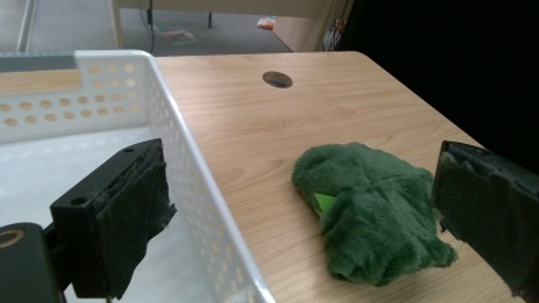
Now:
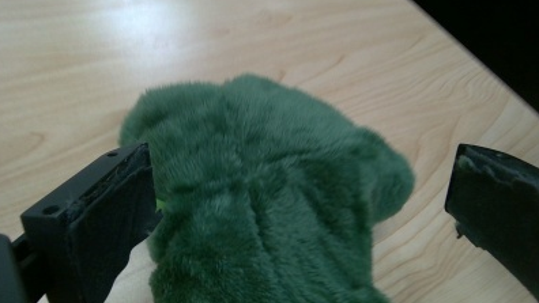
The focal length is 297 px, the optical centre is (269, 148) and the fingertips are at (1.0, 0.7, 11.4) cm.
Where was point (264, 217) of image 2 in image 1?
[387, 201]
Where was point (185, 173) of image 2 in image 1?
[345, 182]
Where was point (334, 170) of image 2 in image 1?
[414, 184]
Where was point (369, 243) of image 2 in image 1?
[433, 217]
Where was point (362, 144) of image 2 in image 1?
[425, 173]
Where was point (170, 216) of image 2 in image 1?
[342, 201]
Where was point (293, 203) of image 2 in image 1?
[397, 197]
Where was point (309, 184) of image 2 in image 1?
[403, 190]
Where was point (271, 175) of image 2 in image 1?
[386, 185]
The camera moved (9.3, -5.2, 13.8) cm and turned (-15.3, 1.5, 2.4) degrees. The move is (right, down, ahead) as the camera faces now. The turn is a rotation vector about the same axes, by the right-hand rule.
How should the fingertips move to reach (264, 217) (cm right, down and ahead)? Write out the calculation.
Match in image 1: (387, 201)
Lens distortion: small
Without the rotation = (387, 201) rotated by (15.3, -1.5, -2.4) degrees = (377, 116)
Parallax in x = 377 - 264 = 113 px
Pixels from centre = 377 - 269 = 108 px
Depth = (focal length * move right - pixels from centre * move ahead) / parallax = (297 * 9.3 - 108 * 13.8) / 113 = (2762.1 - 1490.4) / 113 = 1271.7 / 113 = 11.3 cm
Right of the camera = (x - centre x) * depth / focal length = (264 - 269) * 11.3 / 297 = -0.2 cm
Down from the camera = (y - centre y) * depth / focal length = (217 - 148) * 11.3 / 297 = 2.6 cm
Offset = (right, down, depth) - fingertips = (-0.2, 2.6, 11.3) - (1.0, 0.7, 11.4) = (-1.2, 1.9, -0.1) cm
If I closed now, would that point be between the fingertips? maybe
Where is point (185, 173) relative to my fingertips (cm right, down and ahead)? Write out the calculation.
Match in image 1: (345, 182)
Lens distortion: small
Without the rotation = (345, 182) rotated by (15.3, -1.5, -2.4) degrees = (337, 99)
Parallax in x = 337 - 185 = 152 px
Pixels from centre = 337 - 269 = 68 px
Depth = (focal length * move right - pixels from centre * move ahead) / parallax = (297 * 9.3 - 68 * 13.8) / 152 = (2762.1 - 938.4) / 152 = 1823.7 / 152 = 12.0 cm
Right of the camera = (x - centre x) * depth / focal length = (185 - 269) * 12.0 / 297 = -3.4 cm
Down from the camera = (y - centre y) * depth / focal length = (173 - 148) * 12.0 / 297 = 1.0 cm
Offset = (right, down, depth) - fingertips = (-3.4, 1.0, 12.0) - (1.0, 0.7, 11.4) = (-4.4, 0.3, 0.6) cm
If I closed now, would that point be between the fingertips? maybe
